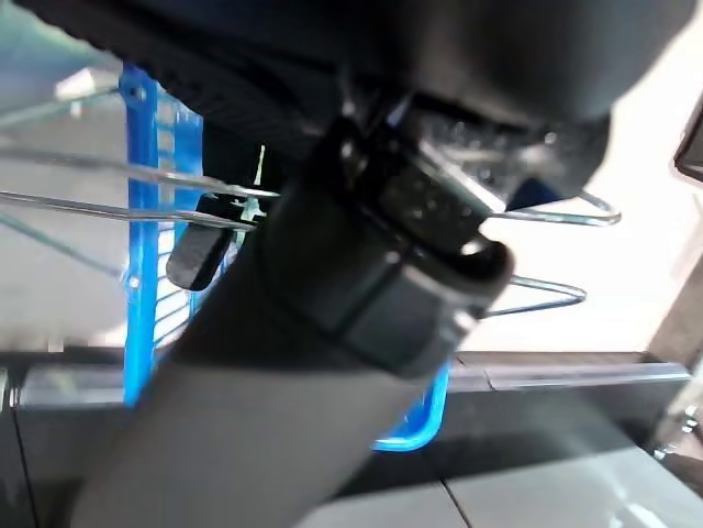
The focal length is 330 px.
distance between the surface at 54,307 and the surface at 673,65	1.30 m
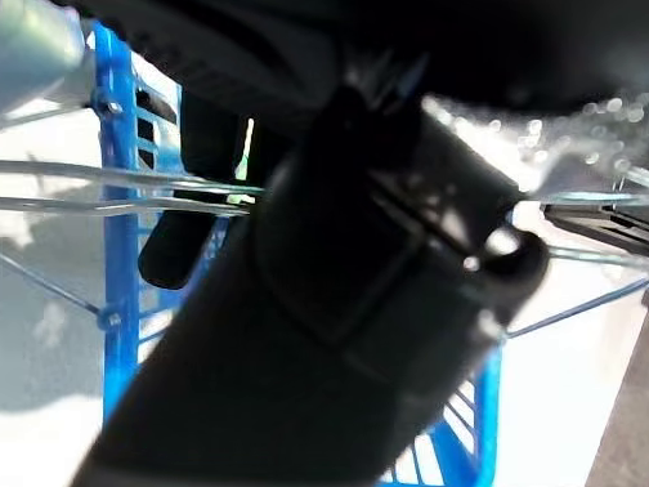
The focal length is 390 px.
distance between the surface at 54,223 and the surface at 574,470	1.08 m
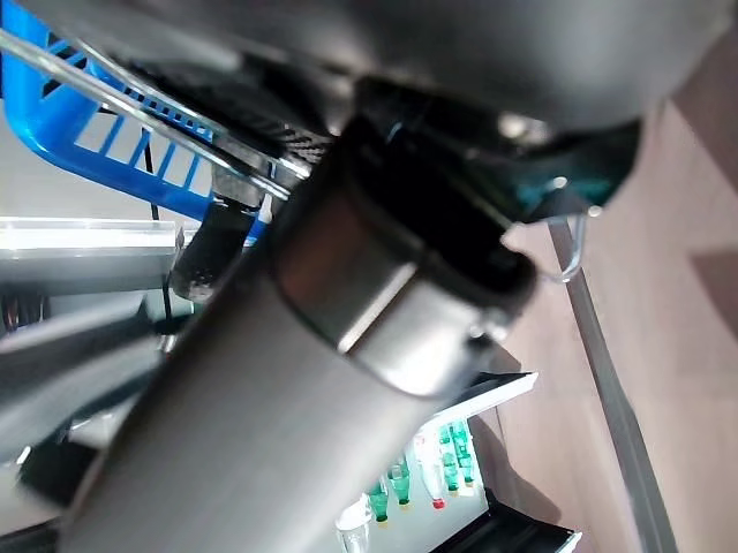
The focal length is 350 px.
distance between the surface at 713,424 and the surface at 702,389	0.09 m
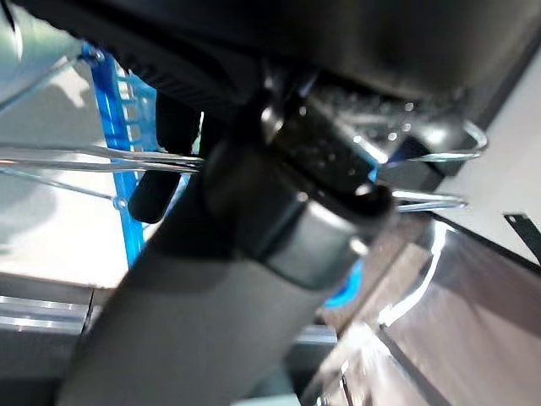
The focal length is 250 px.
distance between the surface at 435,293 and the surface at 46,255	1.20 m
